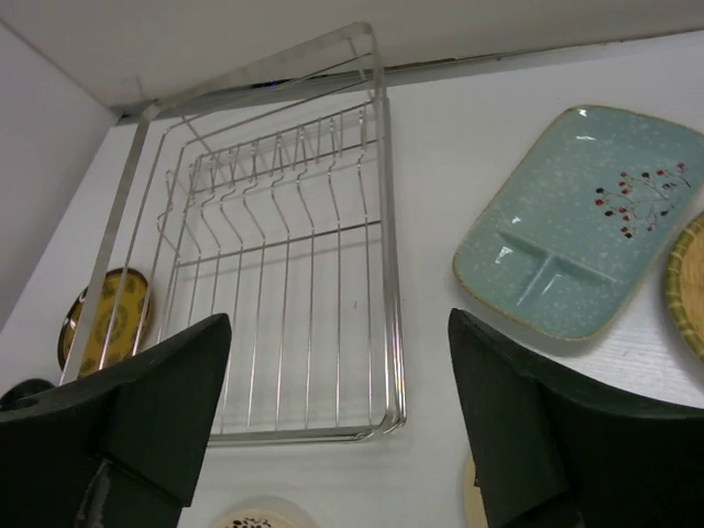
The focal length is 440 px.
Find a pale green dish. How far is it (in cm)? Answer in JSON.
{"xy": [563, 244], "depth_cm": 36.4}
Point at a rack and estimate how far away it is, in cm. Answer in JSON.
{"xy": [265, 228], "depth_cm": 52.5}
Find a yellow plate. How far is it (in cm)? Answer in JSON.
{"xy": [130, 307], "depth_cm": 54.8}
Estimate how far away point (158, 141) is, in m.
0.69
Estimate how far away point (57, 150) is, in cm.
73.2
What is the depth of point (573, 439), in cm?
6.4
